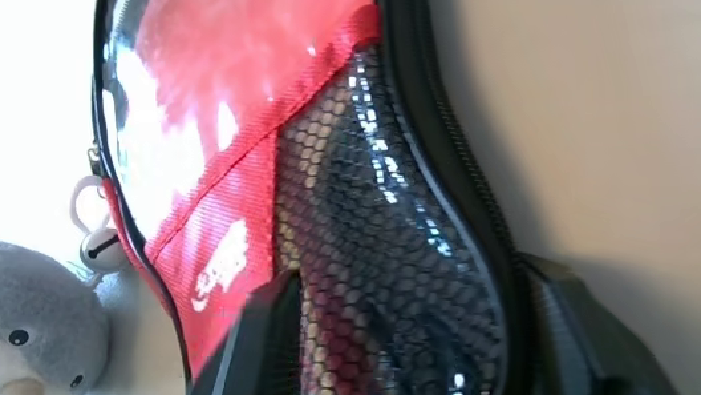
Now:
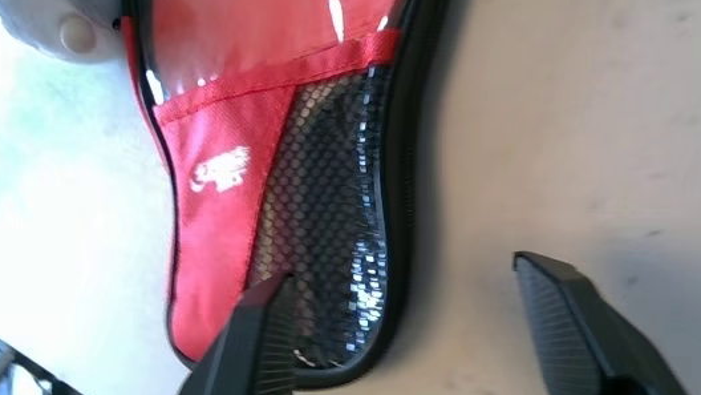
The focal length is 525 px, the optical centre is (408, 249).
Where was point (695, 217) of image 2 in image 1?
out of view
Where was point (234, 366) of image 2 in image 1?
on the gripper
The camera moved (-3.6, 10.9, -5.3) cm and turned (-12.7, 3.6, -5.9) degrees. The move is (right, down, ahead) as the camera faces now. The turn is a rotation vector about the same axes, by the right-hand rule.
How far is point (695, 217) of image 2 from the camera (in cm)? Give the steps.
In image 1: out of view, so can't triangulate
Depth by eye ≈ 17.0 cm
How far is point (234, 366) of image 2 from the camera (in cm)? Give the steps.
In image 1: it moves with the camera, so can't triangulate
Depth by eye ≈ 9.3 cm
